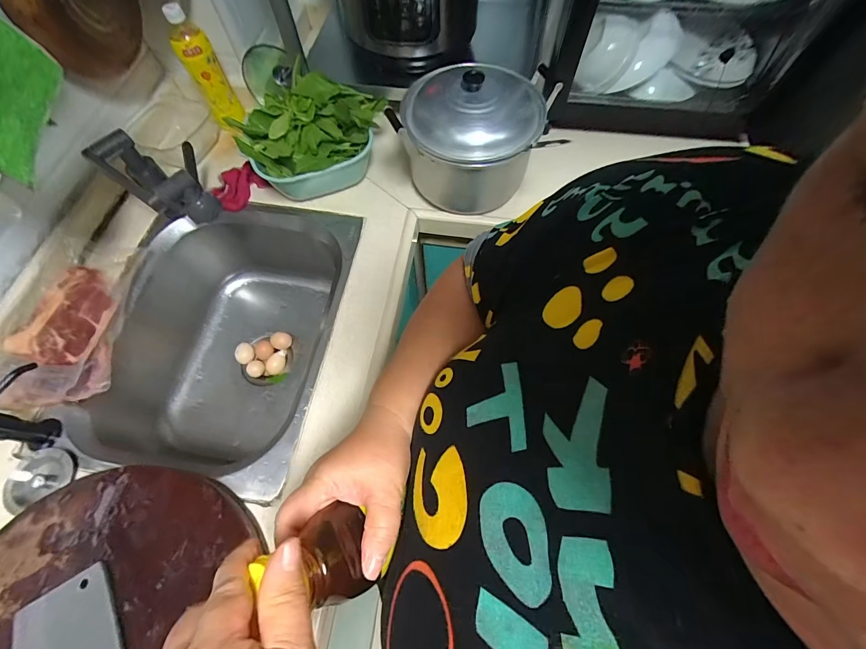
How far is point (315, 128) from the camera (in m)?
0.624
